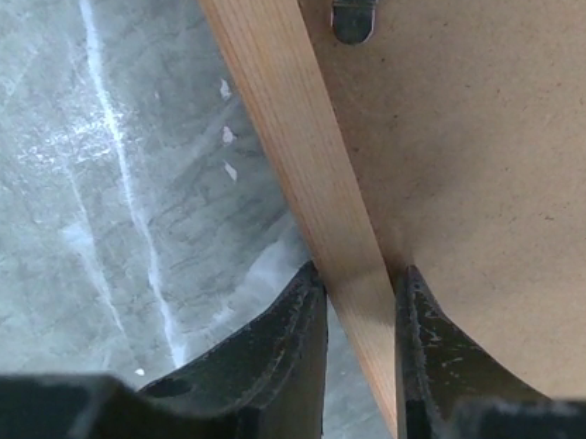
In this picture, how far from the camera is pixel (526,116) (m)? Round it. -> 0.13
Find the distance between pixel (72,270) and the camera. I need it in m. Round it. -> 0.15
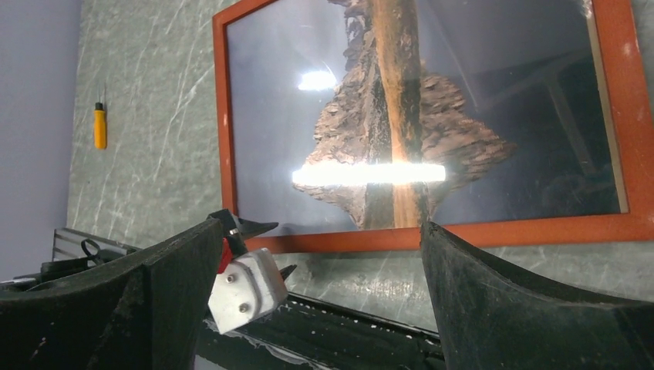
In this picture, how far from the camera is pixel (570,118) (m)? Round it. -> 0.26
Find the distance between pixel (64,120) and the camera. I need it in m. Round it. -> 0.72
